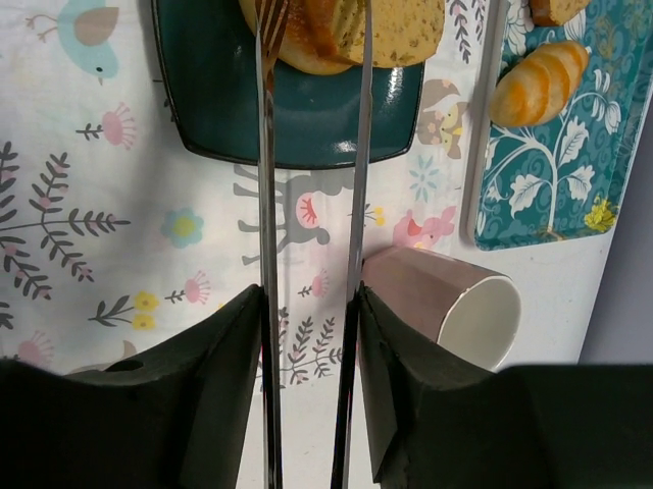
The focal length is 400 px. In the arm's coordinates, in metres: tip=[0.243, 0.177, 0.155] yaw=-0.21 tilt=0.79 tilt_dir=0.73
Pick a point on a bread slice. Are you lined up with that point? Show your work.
Bread slice: at (298, 51)
Spot straight below the gripper: (209, 225)
Error right in the image ≈ 0.048 m
Error up in the image ≈ 0.105 m
Image right, in the arm's axes = (cos(yaw), sin(yaw)) = (cos(-0.21), sin(-0.21)) = (0.978, -0.208)
Image up, in the arm's axes = (-sin(yaw), cos(yaw)) = (0.208, 0.978)
Move = error right × image right + error up × image up = 0.048 × (0.978, -0.208) + 0.105 × (0.208, 0.978) = (0.069, 0.093) m
Target = tip + move = (0.243, 0.177) + (0.069, 0.093) = (0.312, 0.270) m
Length of the move = √(0.069² + 0.093²) = 0.116 m
Lined up (within 0.02 m)? 0.116 ≥ 0.02, so no
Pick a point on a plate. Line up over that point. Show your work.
Plate: at (205, 40)
Spot straight below the gripper: (209, 225)
Error right in the image ≈ -0.001 m
Error up in the image ≈ 0.109 m
Image right, in the arm's axes = (cos(yaw), sin(yaw)) = (cos(-0.21), sin(-0.21)) = (0.978, -0.208)
Image up, in the arm's axes = (-sin(yaw), cos(yaw)) = (0.208, 0.978)
Move = error right × image right + error up × image up = -0.001 × (0.978, -0.208) + 0.109 × (0.208, 0.978) = (0.022, 0.107) m
Target = tip + move = (0.243, 0.177) + (0.022, 0.107) = (0.265, 0.284) m
Length of the move = √(0.022² + 0.107²) = 0.109 m
Lined up already (within 0.02 m)? 0.109 ≥ 0.02, so no
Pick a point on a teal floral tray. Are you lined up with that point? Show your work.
Teal floral tray: at (552, 183)
Spot straight below the gripper: (209, 225)
Error right in the image ≈ 0.374 m
Error up in the image ≈ 0.011 m
Image right, in the arm's axes = (cos(yaw), sin(yaw)) = (cos(-0.21), sin(-0.21)) = (0.978, -0.208)
Image up, in the arm's axes = (-sin(yaw), cos(yaw)) = (0.208, 0.978)
Move = error right × image right + error up × image up = 0.374 × (0.978, -0.208) + 0.011 × (0.208, 0.978) = (0.368, -0.067) m
Target = tip + move = (0.243, 0.177) + (0.368, -0.067) = (0.611, 0.110) m
Length of the move = √(0.368² + (-0.067)²) = 0.374 m
Lined up (within 0.02 m)? 0.374 ≥ 0.02, so no
